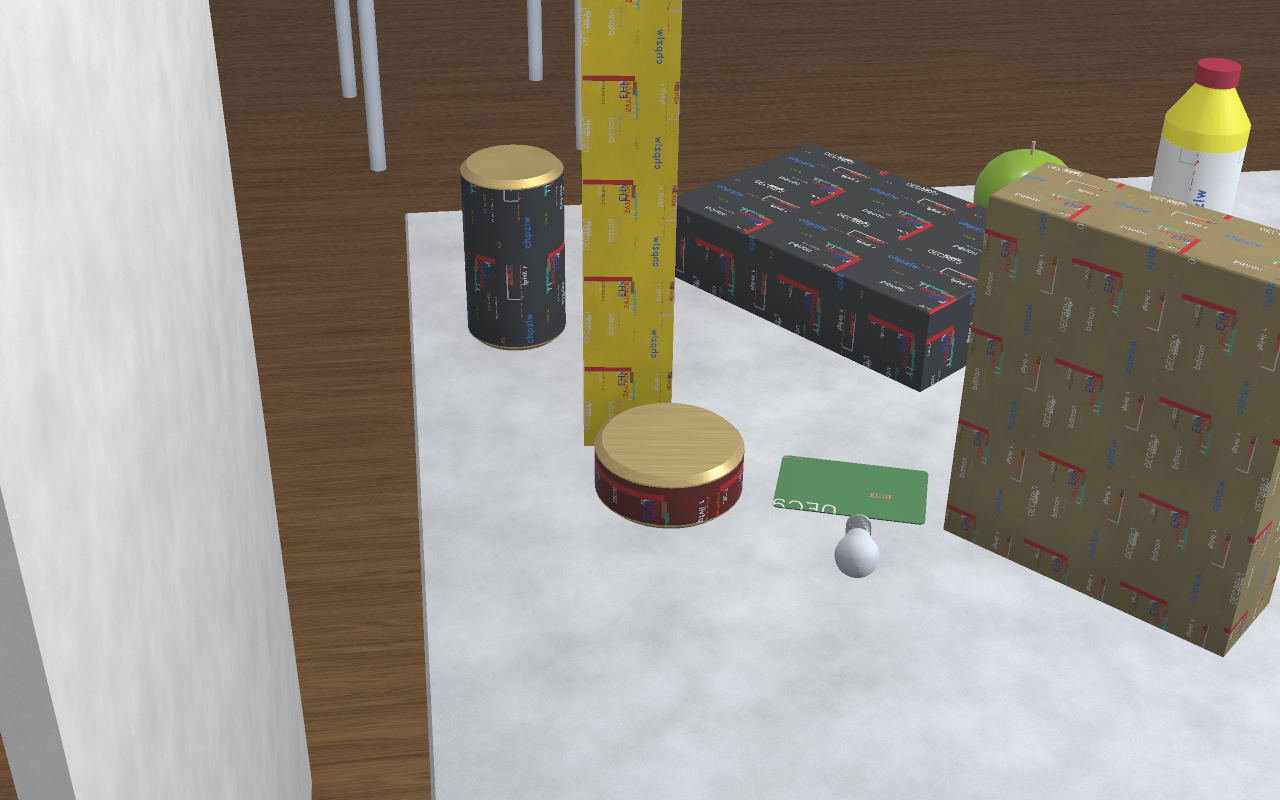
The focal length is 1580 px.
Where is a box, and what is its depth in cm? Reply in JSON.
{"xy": [1125, 402], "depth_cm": 76.8}
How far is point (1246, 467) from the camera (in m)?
0.738
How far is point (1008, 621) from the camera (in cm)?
81.1
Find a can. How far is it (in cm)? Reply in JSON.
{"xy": [514, 246], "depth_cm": 100.1}
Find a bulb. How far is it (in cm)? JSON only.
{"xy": [857, 548], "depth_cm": 82.7}
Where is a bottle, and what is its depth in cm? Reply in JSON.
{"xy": [1204, 140], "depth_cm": 113.4}
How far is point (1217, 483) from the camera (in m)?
0.751
